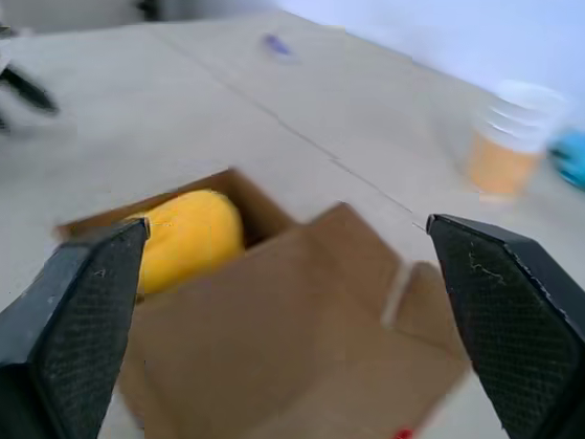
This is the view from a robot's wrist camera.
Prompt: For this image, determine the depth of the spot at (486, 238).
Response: 78 mm

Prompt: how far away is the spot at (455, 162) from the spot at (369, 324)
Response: 310 mm

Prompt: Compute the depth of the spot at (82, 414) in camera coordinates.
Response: 65 mm

